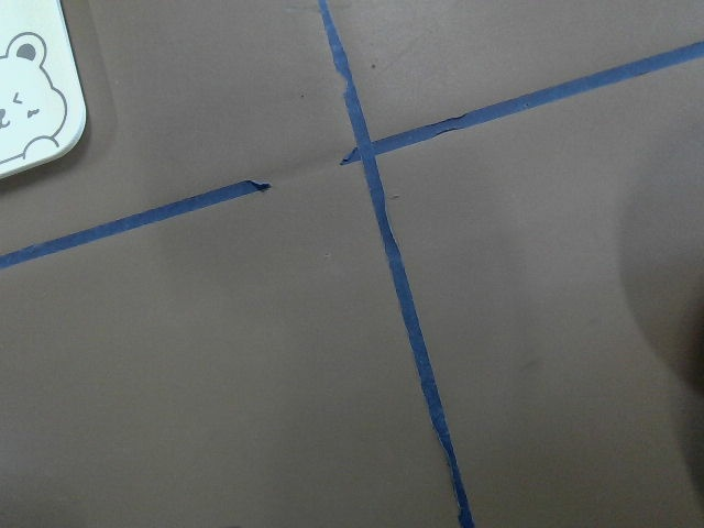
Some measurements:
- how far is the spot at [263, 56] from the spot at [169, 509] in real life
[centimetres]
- Roughly 33.4 centimetres
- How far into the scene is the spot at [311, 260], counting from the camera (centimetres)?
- Roughly 36.0 centimetres
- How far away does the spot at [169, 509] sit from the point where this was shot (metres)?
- Roughly 0.362 metres
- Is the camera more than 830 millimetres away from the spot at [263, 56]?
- No
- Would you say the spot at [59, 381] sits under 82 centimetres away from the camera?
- Yes
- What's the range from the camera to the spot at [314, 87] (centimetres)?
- Roughly 36.7 centimetres
